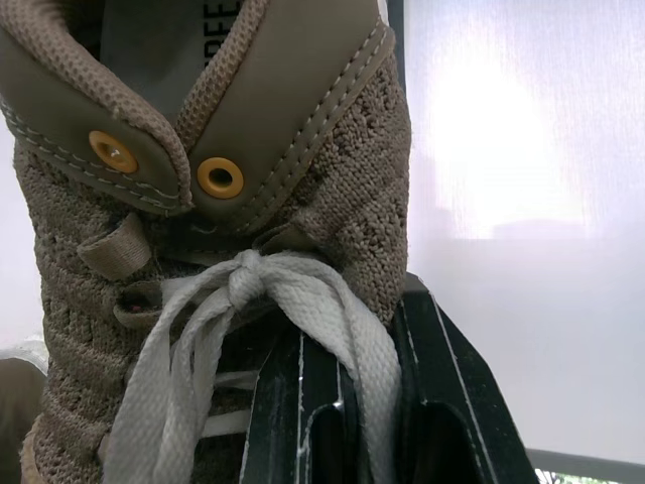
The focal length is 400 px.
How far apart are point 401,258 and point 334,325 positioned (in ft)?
0.063

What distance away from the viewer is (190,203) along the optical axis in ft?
0.239

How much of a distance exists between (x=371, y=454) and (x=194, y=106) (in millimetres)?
63

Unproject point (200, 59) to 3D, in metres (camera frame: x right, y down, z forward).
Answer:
(-0.025, -0.038, 0.081)

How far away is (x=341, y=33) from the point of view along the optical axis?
6.8cm

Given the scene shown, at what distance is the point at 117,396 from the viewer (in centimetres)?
8.7

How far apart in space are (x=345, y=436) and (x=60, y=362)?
7.0cm

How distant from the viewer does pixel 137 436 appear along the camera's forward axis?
0.223 ft

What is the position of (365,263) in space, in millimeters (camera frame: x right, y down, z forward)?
(8, 3, 74)

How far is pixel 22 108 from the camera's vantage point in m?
0.065

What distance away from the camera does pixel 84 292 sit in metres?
0.082

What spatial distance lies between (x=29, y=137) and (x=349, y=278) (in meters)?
0.062

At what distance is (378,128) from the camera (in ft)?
0.239

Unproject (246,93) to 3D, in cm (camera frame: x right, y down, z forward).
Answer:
(-1.3, -2.5, 6.6)

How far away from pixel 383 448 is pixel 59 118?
0.243ft

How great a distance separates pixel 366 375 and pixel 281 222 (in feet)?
0.111

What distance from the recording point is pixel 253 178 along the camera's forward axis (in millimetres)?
73

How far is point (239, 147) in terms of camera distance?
7.1 cm
